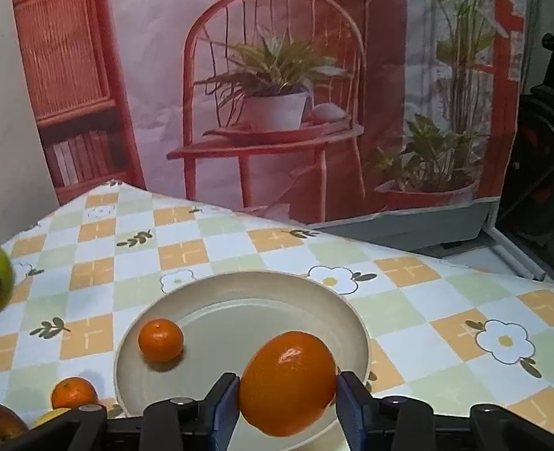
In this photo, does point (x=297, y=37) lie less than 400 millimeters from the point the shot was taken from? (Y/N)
N

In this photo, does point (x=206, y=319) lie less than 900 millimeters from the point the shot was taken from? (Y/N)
Y

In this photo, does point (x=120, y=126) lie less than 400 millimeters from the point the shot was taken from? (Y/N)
N

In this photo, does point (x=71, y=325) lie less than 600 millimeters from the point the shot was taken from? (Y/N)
Y

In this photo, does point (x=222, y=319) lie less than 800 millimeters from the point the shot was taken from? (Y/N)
Y

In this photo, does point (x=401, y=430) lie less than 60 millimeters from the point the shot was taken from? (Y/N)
N

